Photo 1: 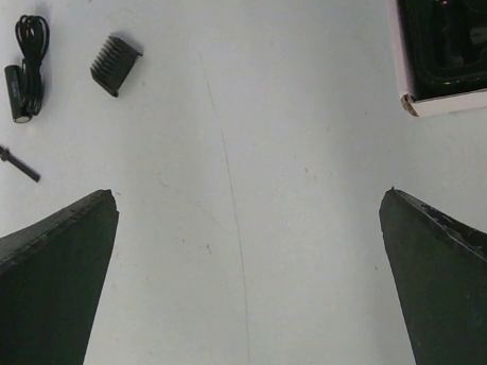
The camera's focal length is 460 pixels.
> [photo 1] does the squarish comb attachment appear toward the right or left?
left
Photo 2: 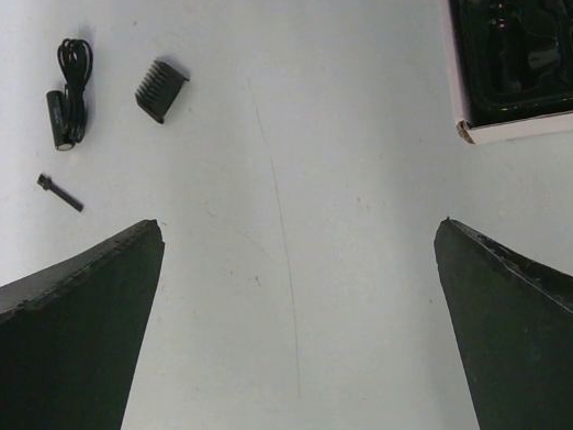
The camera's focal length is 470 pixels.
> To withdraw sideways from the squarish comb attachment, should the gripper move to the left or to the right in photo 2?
right
